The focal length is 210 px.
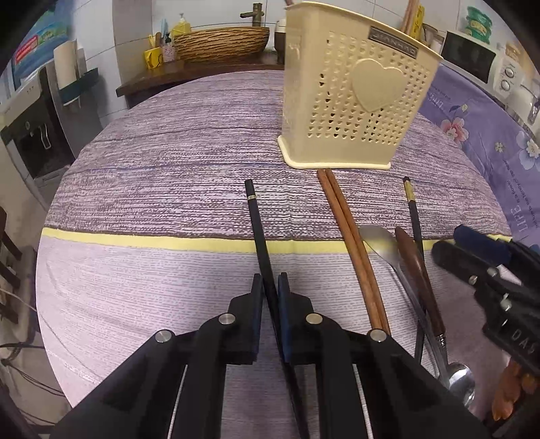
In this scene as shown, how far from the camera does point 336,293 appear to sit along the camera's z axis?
0.13m

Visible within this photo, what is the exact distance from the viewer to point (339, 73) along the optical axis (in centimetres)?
11.7

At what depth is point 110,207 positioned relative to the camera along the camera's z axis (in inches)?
6.20

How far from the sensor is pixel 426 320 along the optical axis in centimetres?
10.8

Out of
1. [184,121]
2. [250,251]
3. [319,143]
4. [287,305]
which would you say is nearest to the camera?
[287,305]

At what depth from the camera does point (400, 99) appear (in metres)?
0.14

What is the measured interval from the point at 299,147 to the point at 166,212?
132 millimetres

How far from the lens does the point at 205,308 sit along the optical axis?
118 millimetres

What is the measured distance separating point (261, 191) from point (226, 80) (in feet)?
1.22

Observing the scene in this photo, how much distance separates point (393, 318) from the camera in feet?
0.39

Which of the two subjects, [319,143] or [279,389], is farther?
[319,143]

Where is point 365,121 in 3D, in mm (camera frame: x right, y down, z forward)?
(88, -96, 158)

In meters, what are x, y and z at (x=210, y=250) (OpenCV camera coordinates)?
(-0.042, 0.017, 0.141)

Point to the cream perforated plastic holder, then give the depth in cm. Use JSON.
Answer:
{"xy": [351, 98], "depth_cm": 13.7}

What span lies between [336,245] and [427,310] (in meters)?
0.09

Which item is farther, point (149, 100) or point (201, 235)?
point (149, 100)

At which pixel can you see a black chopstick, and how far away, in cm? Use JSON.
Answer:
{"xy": [258, 223], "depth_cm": 15.6}

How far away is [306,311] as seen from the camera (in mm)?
83

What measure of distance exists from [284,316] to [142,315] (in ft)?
0.32
